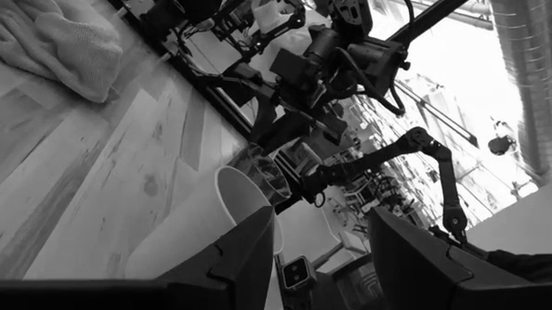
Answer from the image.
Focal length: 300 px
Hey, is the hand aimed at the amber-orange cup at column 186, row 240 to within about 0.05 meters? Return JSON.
{"value": false}
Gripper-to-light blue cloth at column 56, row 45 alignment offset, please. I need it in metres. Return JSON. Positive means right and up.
{"right_m": -0.267, "up_m": 0.071}
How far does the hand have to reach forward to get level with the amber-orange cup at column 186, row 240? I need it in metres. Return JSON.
{"value_m": 0.099}
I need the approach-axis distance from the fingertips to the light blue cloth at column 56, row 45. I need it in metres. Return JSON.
{"value_m": 0.241}
